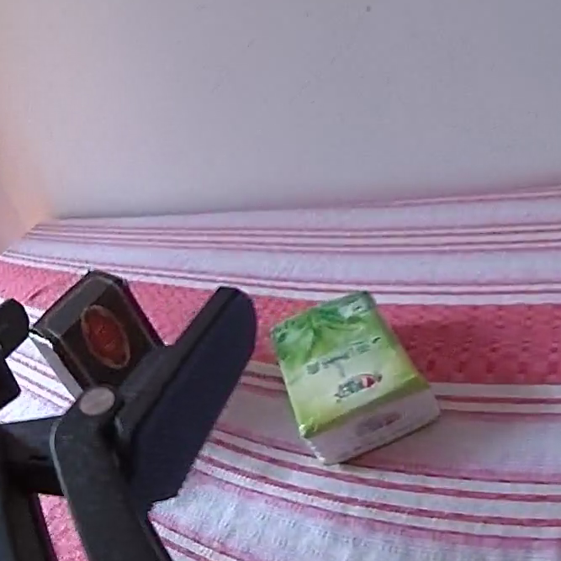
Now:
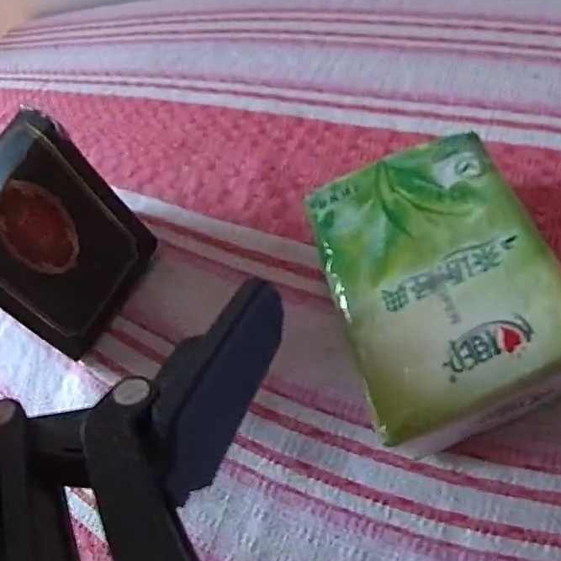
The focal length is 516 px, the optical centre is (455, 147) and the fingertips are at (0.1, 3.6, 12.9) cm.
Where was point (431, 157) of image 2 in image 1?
[340, 304]
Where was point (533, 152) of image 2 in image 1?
[414, 307]
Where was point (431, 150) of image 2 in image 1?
[341, 301]
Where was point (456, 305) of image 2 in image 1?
[344, 369]
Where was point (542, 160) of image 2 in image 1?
[419, 311]
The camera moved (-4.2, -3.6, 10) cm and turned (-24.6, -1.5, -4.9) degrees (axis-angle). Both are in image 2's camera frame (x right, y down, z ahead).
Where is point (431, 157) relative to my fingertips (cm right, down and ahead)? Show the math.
Same point in image 1: (340, 304)
Lens distortion: too large to triangulate
Depth by eye ≈ 13.5 cm
Right of the camera = (x - centre x) × depth / focal length = (431 - 455) × 13.5 / 516 = -0.6 cm
Down from the camera = (y - centre y) × depth / focal length = (157 - 147) × 13.5 / 516 = 0.3 cm
From the fingertips = (right, down, depth) - fingertips = (-0.6, 0.3, 13.5) - (0.1, 3.6, 12.9) = (-0.7, -3.3, 0.6) cm
Between the fingers? no
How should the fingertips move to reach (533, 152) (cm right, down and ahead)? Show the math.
Same point in image 1: (414, 307)
Lens distortion: small
Without the rotation = (414, 307) rotated by (24.6, 1.5, 4.9) degrees = (425, 77)
Disparity in x = 425 - 533 = -108 px
Pixels from centre = 425 - 455 = -30 px
Depth = (focal length × move right - pixels from centre × move ahead) / disparity = (516 × (-4.2) - (-30) × 10) / (-108) = (-2167.2 - (-300)) / (-108) = -1867.2 / (-108) = 17.3 cm
Right of the camera = (x - centre x) × depth / focal length = (533 - 455) × 17.3 / 516 = 2.6 cm
Down from the camera = (y - centre y) × depth / focal length = (152 - 147) × 17.3 / 516 = 0.2 cm
From the fingertips = (right, down, depth) - fingertips = (2.6, 0.2, 17.3) - (0.1, 3.6, 12.9) = (2.5, -3.4, 4.4) cm
Between the fingers? no
